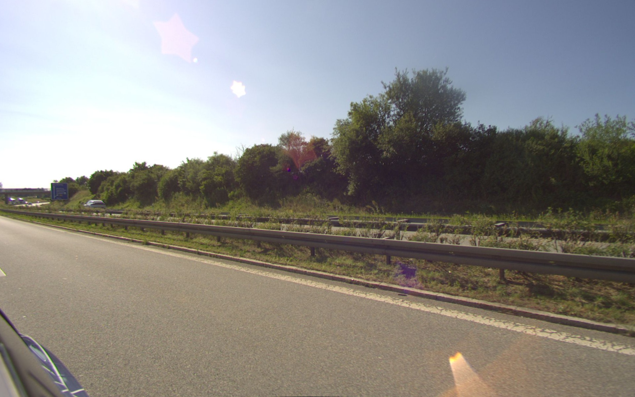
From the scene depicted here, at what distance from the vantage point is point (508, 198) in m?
20.3

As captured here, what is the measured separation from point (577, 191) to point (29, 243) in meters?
26.7

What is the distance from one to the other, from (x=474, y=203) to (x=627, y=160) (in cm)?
797

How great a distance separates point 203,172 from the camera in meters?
43.5

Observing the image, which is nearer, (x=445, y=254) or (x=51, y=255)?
(x=445, y=254)

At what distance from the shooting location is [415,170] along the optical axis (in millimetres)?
25887

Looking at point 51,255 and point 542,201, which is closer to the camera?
point 51,255

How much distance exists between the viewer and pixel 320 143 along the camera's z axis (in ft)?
106

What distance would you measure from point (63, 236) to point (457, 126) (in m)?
23.5

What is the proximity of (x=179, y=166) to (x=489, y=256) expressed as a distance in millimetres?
53919

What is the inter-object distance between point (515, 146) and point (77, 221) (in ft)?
89.5

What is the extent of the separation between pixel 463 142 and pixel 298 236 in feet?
59.2

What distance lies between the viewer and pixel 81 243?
12.6m

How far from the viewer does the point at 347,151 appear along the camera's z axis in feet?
81.8

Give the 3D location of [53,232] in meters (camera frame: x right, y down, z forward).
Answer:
(-14.36, 1.87, 18.25)

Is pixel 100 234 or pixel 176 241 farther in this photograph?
pixel 100 234

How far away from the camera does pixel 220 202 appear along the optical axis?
134ft

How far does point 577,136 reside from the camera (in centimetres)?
1867

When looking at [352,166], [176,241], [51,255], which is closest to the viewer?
[51,255]

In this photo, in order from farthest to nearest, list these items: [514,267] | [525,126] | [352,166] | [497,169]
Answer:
[352,166] → [525,126] → [497,169] → [514,267]

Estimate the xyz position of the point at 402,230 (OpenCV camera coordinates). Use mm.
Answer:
(2111, 748, 7798)

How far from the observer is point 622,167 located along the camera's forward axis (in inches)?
687

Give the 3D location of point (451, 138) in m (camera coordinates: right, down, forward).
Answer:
(9.54, -3.93, 22.66)
